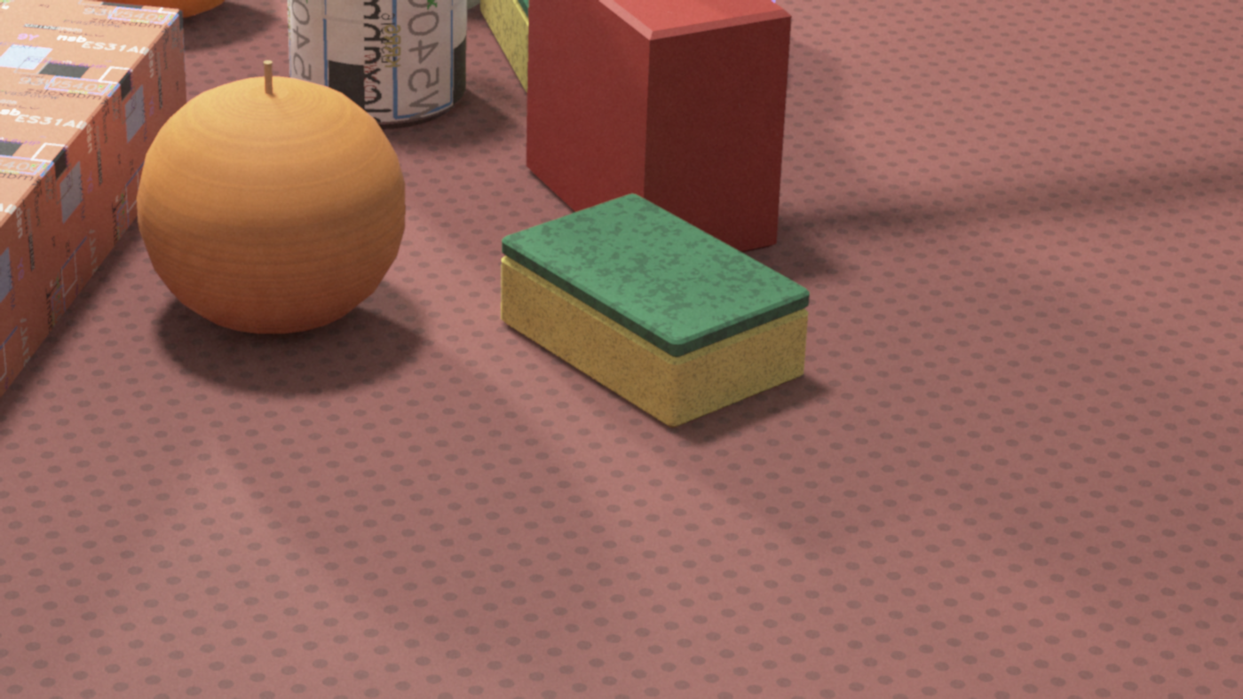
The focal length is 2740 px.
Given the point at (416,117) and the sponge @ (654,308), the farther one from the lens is the point at (416,117).
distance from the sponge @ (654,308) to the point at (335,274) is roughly 9.9 cm
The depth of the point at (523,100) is 103.7 cm.
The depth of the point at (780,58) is 90.0 cm.
